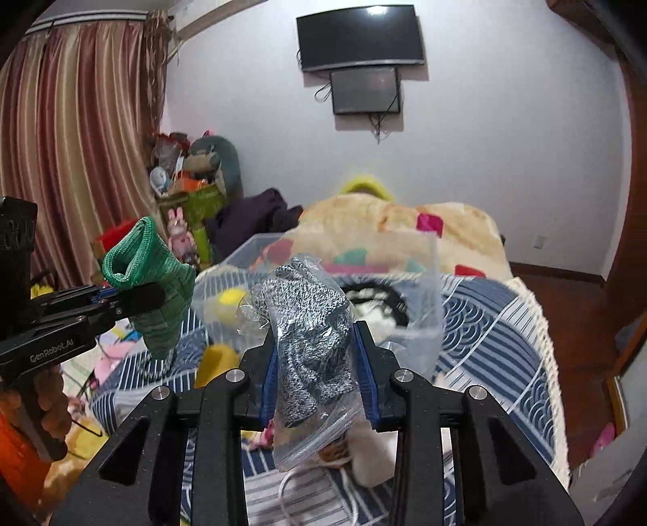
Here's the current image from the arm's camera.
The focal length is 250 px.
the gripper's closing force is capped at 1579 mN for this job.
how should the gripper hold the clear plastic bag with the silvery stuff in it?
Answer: pinch it gently but firmly near the top so the thin plastic doesn't slip or tear.
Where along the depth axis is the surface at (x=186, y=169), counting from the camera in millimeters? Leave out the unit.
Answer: 1565
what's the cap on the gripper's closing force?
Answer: the closing force is capped at 1579 mN.
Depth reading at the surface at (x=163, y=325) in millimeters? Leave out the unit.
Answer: 160
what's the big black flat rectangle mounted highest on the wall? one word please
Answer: tv
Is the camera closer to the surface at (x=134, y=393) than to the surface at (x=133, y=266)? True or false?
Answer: false
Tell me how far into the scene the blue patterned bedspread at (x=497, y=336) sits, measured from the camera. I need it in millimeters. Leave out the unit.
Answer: 197
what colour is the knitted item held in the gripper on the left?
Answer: green
